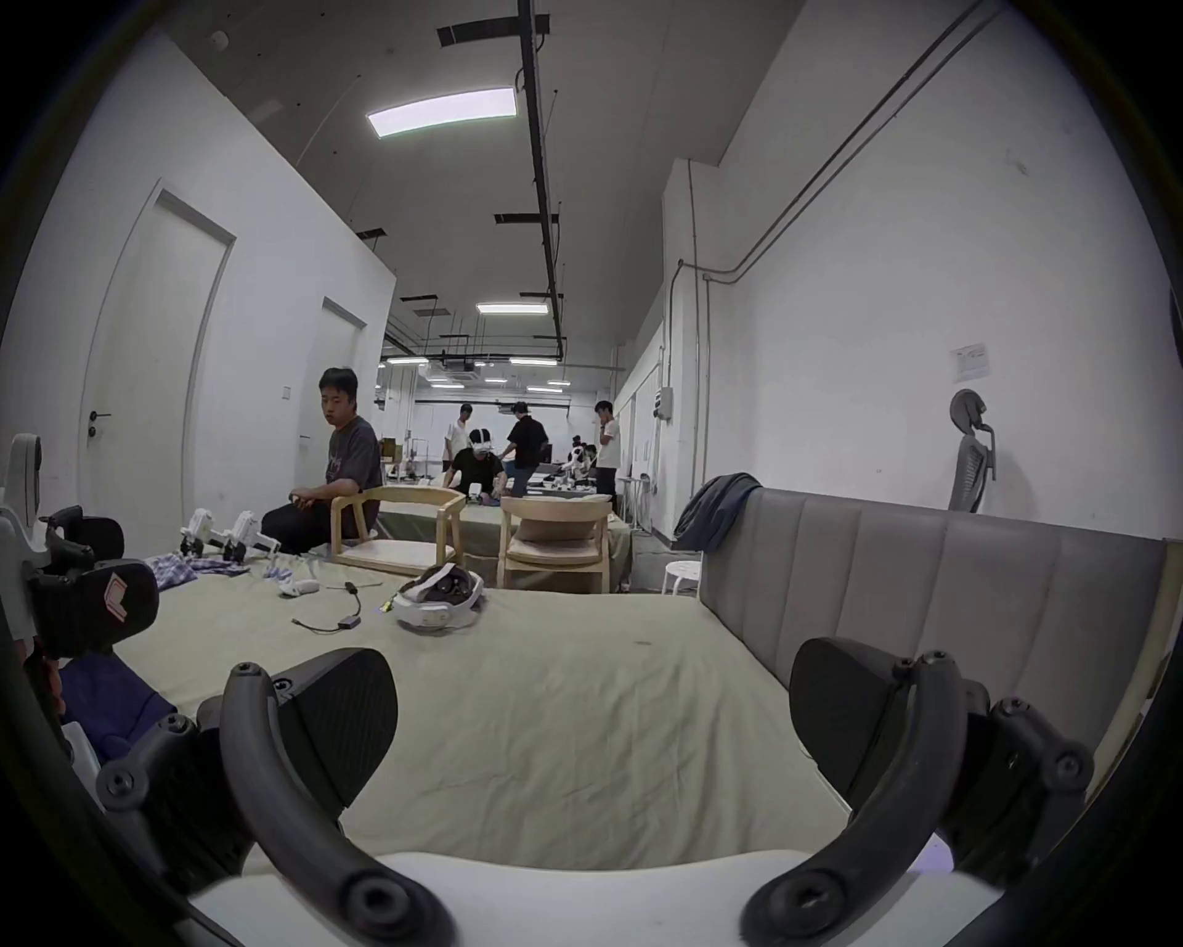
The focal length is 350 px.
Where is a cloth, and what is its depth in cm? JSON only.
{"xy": [721, 498], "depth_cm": 86.1}
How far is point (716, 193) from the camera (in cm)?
355.5
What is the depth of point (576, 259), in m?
6.157
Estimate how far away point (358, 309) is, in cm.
288.7
